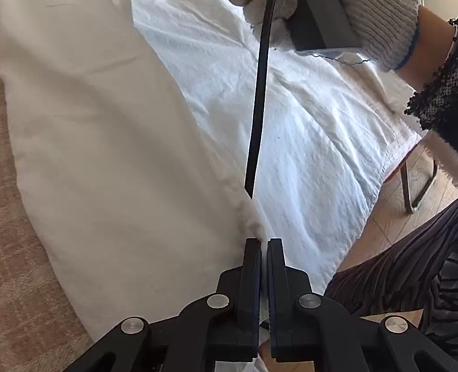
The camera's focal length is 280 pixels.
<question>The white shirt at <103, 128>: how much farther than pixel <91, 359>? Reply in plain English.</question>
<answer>The white shirt at <103, 128> is farther from the camera than pixel <91, 359> by 93 millimetres.</answer>
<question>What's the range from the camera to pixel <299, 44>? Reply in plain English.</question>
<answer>The scene depth at pixel <299, 44> is 141 millimetres.</answer>
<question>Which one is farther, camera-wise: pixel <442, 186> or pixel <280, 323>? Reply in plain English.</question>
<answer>Between pixel <442, 186> and pixel <280, 323>, the object deeper in the scene is pixel <442, 186>.</answer>
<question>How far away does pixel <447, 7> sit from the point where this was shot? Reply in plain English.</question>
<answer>By my estimate, pixel <447, 7> is 749 millimetres from the camera.</answer>
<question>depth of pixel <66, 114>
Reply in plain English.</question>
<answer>The distance between the lens and pixel <66, 114> is 145 millimetres.</answer>
